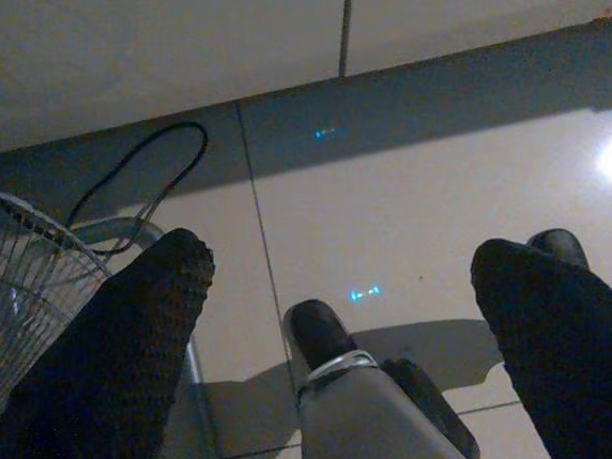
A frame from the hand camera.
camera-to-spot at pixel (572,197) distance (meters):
0.615
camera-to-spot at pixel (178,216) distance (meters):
0.635
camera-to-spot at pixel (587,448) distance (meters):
0.064
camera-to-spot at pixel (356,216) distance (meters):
0.629
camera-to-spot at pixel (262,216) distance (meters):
0.635
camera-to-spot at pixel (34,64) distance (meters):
0.407
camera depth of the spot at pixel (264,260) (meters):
0.629
